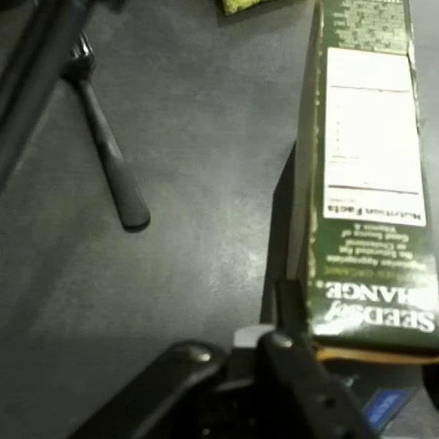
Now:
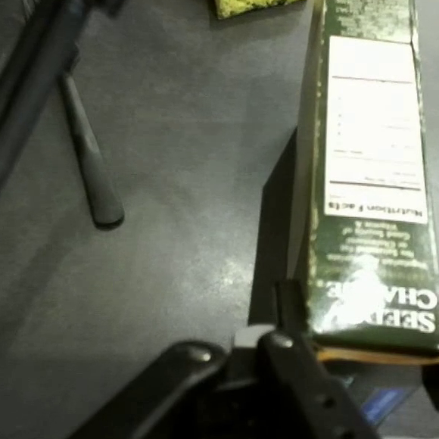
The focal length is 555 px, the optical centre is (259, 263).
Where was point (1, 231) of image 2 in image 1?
[37, 239]
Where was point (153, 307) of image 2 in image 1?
[183, 303]
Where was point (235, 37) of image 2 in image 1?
[242, 33]
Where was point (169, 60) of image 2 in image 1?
[181, 60]
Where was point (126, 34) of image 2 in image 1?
[137, 37]
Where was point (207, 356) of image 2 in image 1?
on the gripper
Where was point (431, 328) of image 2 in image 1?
moved
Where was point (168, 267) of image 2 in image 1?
[194, 264]
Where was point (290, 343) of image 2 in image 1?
on the gripper
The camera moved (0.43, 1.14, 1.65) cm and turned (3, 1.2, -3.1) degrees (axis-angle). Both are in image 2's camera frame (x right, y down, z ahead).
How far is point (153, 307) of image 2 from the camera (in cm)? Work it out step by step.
In image 1: (183, 303)
Lens distortion: small
Without the rotation = (183, 303) rotated by (-3, -1.2, 3.1) degrees = (168, 328)
Disparity in y = 328 - 307 = 21 px
Pixels from centre = 328 - 263 = 65 px
Depth = (focal length * move down - pixels from centre * move ahead) / disparity = (555 * 1.14 - 65 * 1.65) / 21 = (632.7 - 107.25) / 21 = 525.45 / 21 = 25.0 cm
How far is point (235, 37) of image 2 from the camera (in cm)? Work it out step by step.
In image 1: (242, 33)
Lens distortion: small
Without the rotation = (242, 33) rotated by (-3, -1.2, 3.1) degrees = (242, 65)
Disparity in y = 65 - 37 = 28 px
Pixels from centre = 65 - 263 = -198 px
Depth = (focal length * move down - pixels from centre * move ahead) / disparity = (555 * 1.14 - (-198) * 1.65) / 28 = (632.7 - (-326.7)) / 28 = 959.4 / 28 = 34.3 cm
